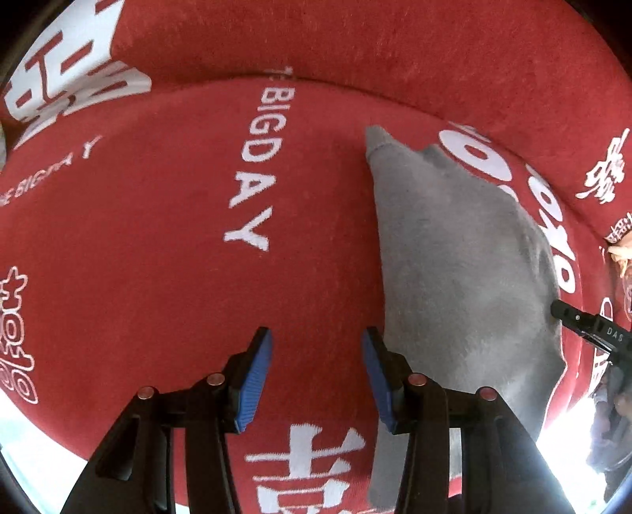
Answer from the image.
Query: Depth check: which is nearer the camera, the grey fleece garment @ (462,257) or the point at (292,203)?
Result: grey fleece garment @ (462,257)
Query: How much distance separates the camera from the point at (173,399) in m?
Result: 0.066
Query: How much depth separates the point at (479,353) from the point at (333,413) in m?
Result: 0.028
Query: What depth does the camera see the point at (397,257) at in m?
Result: 0.131
